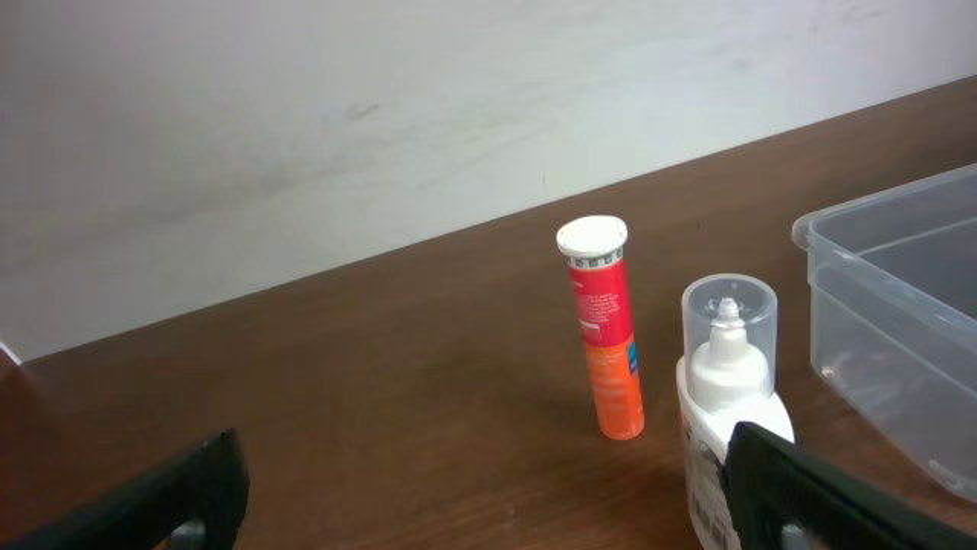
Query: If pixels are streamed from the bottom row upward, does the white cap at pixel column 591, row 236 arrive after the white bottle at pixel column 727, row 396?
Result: yes
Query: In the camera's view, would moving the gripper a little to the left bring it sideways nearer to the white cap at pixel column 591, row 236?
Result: no
